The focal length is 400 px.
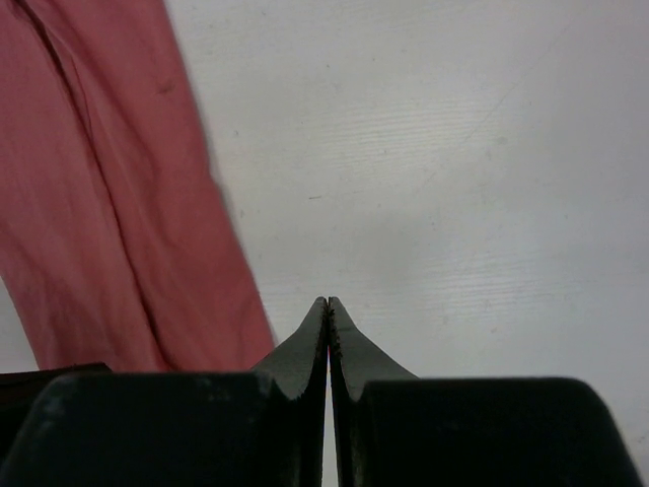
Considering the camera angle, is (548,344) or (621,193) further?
(548,344)

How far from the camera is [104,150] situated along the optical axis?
330 mm

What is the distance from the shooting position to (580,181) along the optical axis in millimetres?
297

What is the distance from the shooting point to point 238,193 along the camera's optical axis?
0.329 m

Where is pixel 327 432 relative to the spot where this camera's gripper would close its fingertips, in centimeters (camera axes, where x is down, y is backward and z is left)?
(2.6, 5.4, 0.0)

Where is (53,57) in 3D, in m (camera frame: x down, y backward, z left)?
(-0.158, -0.323, 0.229)

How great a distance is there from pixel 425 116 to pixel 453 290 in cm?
13.8

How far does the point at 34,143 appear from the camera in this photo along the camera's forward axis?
335 mm

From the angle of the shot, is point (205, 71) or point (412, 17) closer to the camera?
point (412, 17)

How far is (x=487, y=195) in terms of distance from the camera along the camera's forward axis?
1.005ft

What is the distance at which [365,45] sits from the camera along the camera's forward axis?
11.80 inches

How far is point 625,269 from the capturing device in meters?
0.303

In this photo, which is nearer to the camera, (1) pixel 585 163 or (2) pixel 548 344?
(1) pixel 585 163

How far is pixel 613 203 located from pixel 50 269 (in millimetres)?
467

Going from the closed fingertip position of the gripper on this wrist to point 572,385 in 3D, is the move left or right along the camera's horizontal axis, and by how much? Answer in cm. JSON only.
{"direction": "right", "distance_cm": 2.2}

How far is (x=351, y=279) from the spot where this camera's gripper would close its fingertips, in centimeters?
18.1

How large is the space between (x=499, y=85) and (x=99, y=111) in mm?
317

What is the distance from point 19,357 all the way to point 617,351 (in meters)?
0.530

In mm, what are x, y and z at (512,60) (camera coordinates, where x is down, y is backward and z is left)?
(-139, -290, -132)

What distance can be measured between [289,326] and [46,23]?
313 mm

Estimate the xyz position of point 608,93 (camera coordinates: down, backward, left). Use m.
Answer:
(-0.113, -0.286, -0.201)

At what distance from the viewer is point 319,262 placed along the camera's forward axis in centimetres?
33.0

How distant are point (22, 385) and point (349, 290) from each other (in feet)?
0.772

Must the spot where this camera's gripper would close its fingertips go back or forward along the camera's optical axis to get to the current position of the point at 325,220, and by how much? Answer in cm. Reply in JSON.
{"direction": "forward", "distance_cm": 17.5}

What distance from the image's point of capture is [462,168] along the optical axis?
0.306 meters
